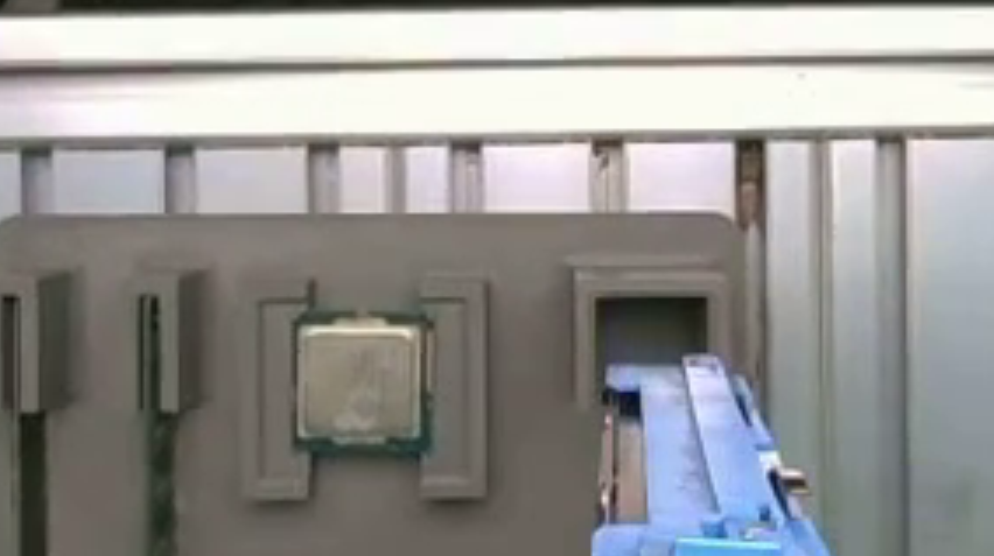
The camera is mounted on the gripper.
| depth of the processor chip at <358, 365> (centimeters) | 36.8 |
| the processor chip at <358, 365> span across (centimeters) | 3.4 |
